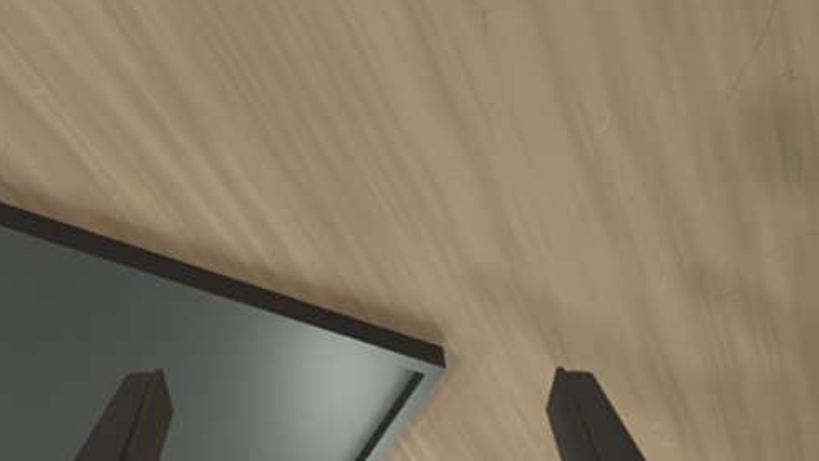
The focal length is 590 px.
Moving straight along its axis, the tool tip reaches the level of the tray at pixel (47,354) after 8.3cm.
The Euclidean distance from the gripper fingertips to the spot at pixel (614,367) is 15.9cm.
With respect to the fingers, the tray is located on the left.
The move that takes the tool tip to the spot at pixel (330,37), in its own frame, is 0.8cm to the left, 3.1cm up and 9.0cm forward.
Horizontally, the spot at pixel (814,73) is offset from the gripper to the right.
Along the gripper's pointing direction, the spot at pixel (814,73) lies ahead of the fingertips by 8.6cm.
